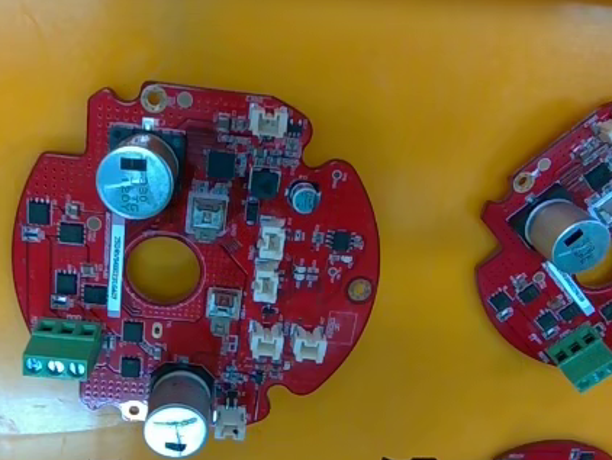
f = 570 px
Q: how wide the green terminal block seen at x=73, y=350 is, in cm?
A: 1.7 cm.
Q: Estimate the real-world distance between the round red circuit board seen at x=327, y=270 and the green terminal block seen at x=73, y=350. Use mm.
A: 65 mm.
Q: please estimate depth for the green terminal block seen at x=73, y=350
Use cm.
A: 13.6 cm.
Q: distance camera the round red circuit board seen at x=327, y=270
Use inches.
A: 5.7 in.
